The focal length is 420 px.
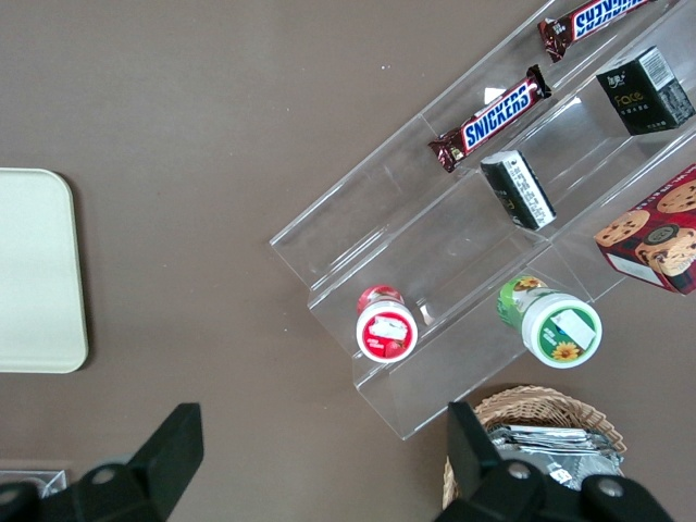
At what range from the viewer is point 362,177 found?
51.7cm

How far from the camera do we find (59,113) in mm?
501

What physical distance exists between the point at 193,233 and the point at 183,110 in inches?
5.86

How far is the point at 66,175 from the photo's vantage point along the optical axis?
1.689 feet

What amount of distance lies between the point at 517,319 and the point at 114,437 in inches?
22.14

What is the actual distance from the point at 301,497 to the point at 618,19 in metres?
0.719

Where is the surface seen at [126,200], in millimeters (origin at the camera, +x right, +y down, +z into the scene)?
(-283, -76, 521)

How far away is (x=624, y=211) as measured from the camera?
1.241ft

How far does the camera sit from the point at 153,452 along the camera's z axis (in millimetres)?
107

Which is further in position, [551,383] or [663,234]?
[551,383]

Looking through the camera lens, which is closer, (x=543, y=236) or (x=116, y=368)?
(x=543, y=236)

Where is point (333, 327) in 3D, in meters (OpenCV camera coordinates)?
(-0.023, 0.076, 0.482)

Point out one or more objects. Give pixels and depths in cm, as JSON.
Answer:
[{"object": "cream tray", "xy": [38, 273], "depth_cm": 53.5}, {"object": "green gum", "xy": [548, 324], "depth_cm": 31.2}, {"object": "like-shaped red bottle", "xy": [385, 323], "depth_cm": 37.5}]

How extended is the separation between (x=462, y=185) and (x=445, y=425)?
329mm

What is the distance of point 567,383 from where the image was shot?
1.866 feet

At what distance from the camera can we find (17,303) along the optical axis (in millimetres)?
542

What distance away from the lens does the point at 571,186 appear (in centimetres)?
46.1

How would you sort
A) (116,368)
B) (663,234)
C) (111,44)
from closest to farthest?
(663,234), (111,44), (116,368)
